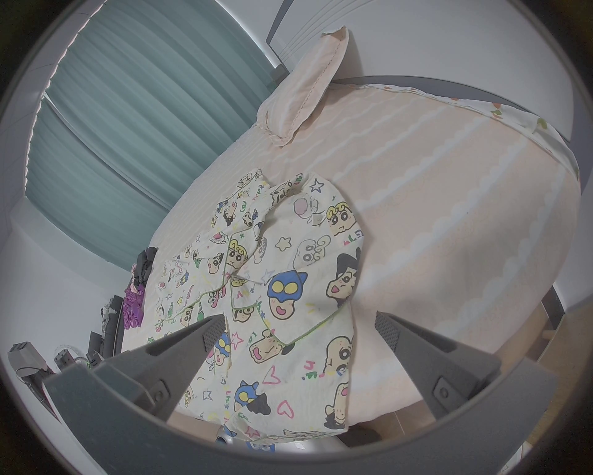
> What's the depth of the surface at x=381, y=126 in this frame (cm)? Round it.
About 24 cm
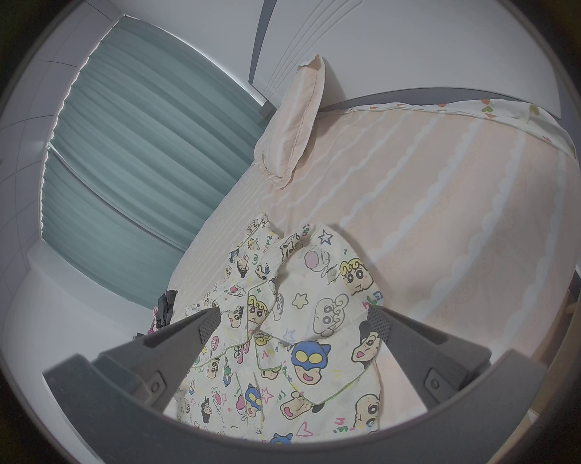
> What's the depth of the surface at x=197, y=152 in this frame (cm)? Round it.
About 124 cm
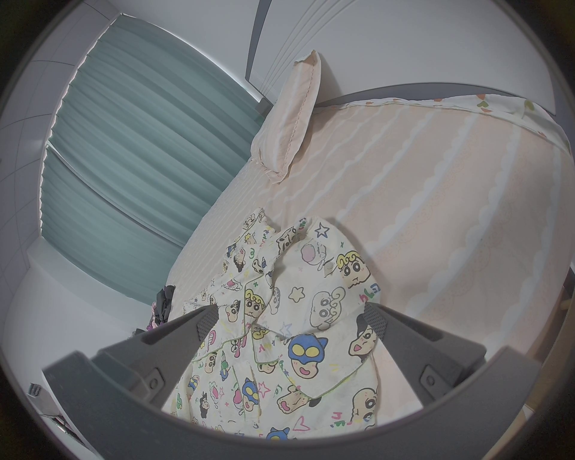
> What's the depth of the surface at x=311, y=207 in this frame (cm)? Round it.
About 28 cm
